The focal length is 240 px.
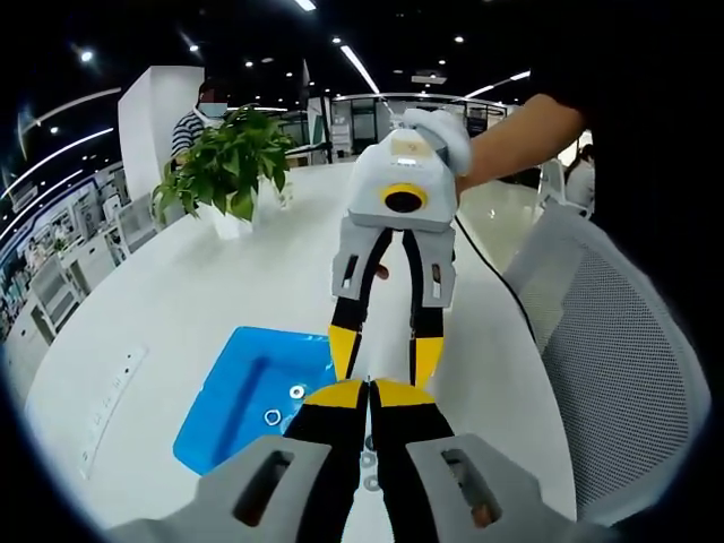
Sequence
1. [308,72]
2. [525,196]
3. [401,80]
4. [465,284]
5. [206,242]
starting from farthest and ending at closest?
[401,80], [525,196], [308,72], [206,242], [465,284]

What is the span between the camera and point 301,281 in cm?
39.7

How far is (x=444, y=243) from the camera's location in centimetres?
17.8

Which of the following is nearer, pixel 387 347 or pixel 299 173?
pixel 387 347

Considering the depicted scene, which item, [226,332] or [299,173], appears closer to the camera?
[226,332]

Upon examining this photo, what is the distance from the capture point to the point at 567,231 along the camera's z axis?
0.854 ft

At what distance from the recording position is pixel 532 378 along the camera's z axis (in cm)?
20.7

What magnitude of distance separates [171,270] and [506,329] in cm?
71.7

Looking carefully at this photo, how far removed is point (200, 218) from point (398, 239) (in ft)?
2.715

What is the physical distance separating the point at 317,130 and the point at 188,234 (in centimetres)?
140.7

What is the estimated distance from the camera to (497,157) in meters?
0.228

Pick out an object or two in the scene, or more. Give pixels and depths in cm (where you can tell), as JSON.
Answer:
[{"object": "potted green plant", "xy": [225, 163], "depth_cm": 39.4}, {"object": "grey mesh chair", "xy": [610, 362]}, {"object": "blue container", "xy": [232, 395], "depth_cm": 20.1}]

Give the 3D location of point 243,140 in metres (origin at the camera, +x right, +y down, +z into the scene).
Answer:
(-0.266, -0.284, 0.409)

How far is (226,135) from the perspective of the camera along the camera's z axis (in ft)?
1.445

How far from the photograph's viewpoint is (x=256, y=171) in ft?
1.589

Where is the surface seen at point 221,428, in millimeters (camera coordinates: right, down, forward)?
(-148, 158, 169)

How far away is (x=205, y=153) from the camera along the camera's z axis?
16.41 inches

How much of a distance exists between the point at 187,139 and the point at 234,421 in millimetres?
1424
